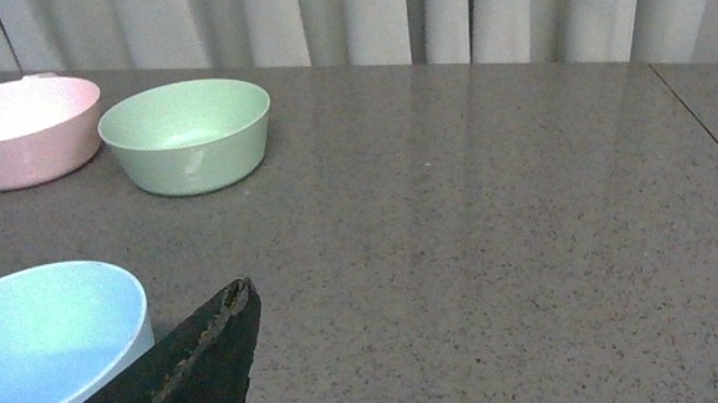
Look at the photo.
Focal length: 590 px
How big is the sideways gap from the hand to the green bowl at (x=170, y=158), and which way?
Left by 17.8 cm.
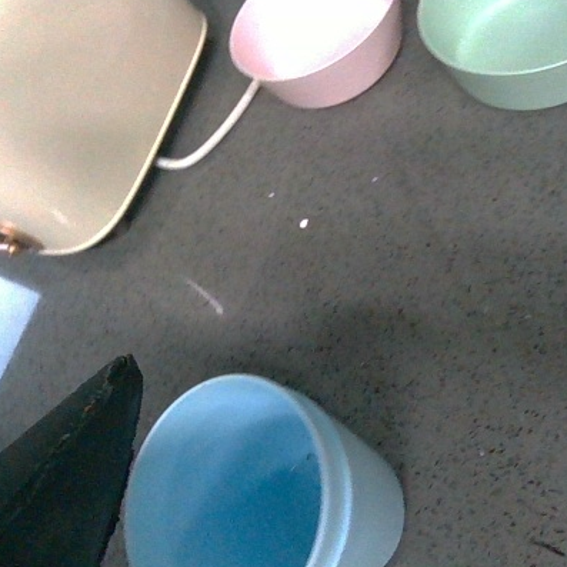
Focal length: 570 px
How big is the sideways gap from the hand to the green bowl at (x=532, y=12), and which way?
Right by 12.0 cm.
